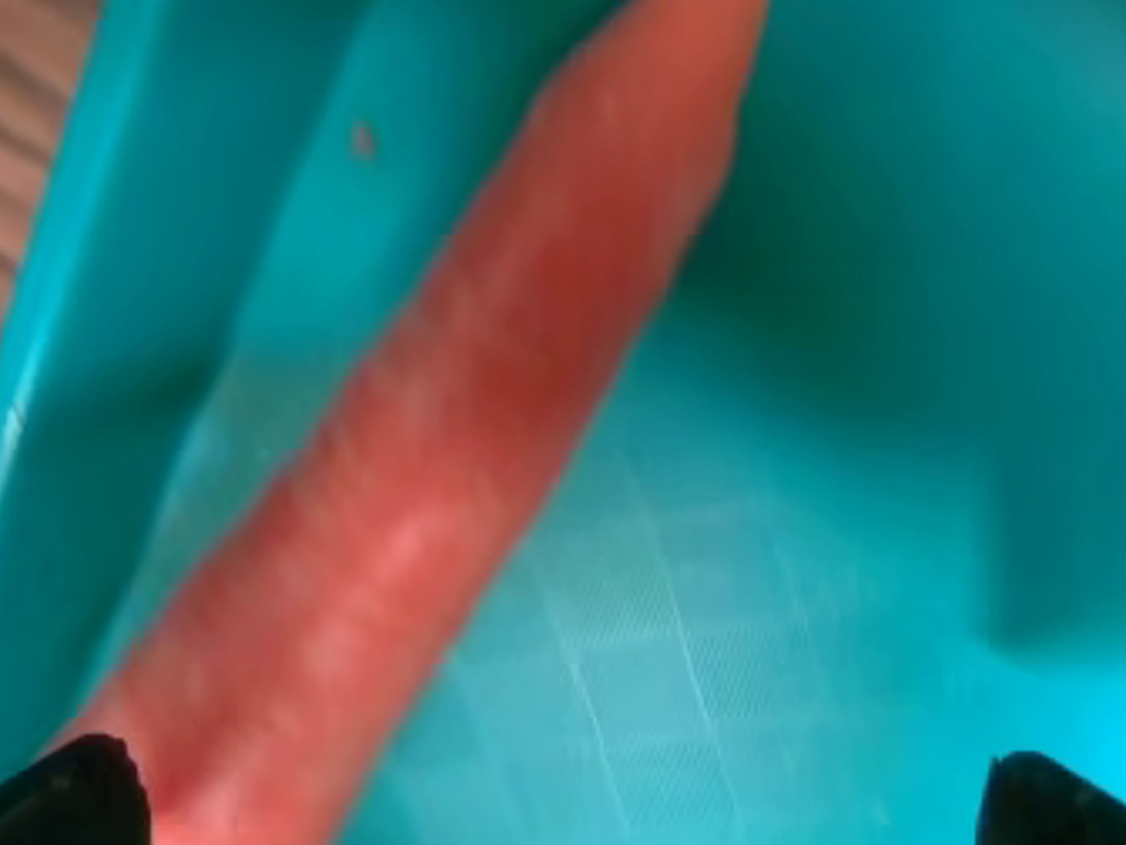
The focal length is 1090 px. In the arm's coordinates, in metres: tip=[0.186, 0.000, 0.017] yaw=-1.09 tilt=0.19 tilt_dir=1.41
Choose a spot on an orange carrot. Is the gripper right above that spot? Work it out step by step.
Orange carrot: at (259, 699)
Spot straight below the gripper: (591, 637)
Error right in the image ≈ -0.033 m
Error up in the image ≈ -0.003 m
Image right, in the arm's axes = (cos(yaw), sin(yaw)) = (cos(-1.09), sin(-1.09)) = (0.462, -0.887)
Image up, in the arm's axes = (-sin(yaw), cos(yaw)) = (0.887, 0.462)
Move = error right × image right + error up × image up = -0.033 × (0.462, -0.887) + (-0.003) × (0.887, 0.462) = (-0.018, 0.028) m
Target = tip + move = (0.186, 0.000) + (-0.018, 0.028) = (0.168, 0.028) m
Distance to move = √((-0.018)² + 0.028²) = 0.033 m
Lined up (within 0.02 m)? 0.033 ≥ 0.02, so no
